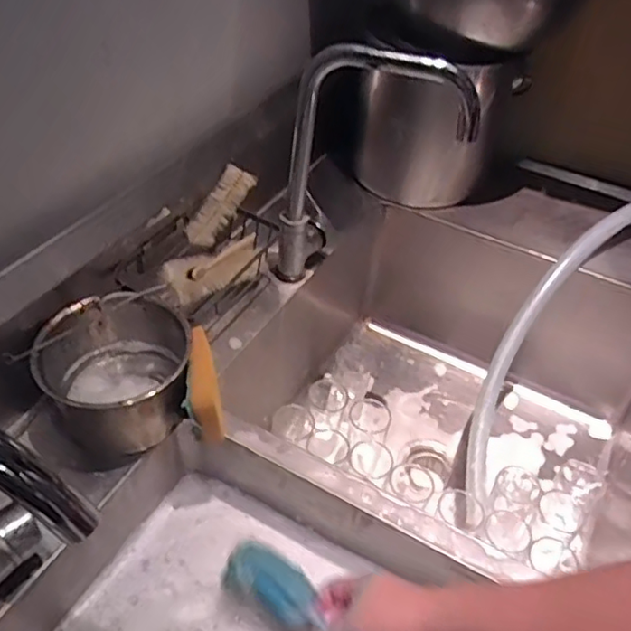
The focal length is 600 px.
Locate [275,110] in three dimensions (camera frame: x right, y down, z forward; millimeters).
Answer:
(-61, -309, 908)

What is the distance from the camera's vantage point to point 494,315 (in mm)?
1175

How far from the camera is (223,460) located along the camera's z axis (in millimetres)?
713

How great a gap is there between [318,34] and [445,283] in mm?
540

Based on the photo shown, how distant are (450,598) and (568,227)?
735 millimetres

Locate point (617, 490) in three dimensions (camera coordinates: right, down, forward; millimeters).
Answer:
(498, 288, 991)

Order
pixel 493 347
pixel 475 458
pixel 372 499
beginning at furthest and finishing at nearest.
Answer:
pixel 493 347 → pixel 475 458 → pixel 372 499

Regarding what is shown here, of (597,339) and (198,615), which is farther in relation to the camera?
(597,339)

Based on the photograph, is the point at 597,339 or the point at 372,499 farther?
the point at 597,339

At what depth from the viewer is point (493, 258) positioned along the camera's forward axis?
3.388 ft

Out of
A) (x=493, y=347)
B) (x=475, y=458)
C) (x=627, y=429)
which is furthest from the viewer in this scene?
(x=493, y=347)

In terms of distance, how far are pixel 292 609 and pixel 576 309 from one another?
2.377 ft

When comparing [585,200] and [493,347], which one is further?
[493,347]

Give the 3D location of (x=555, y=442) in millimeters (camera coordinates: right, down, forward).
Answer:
(423, 224, 1062)

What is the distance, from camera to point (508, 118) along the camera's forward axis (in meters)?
1.07

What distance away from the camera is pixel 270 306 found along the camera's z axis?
0.83 metres

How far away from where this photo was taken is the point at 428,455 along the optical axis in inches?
40.98

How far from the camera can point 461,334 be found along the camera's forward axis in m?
1.26

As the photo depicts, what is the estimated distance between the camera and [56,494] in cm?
30.0

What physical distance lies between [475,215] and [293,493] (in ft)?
1.95

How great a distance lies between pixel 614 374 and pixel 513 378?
19.0 cm

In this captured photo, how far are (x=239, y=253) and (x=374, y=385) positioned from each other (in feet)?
1.54

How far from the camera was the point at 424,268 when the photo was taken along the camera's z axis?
3.796ft
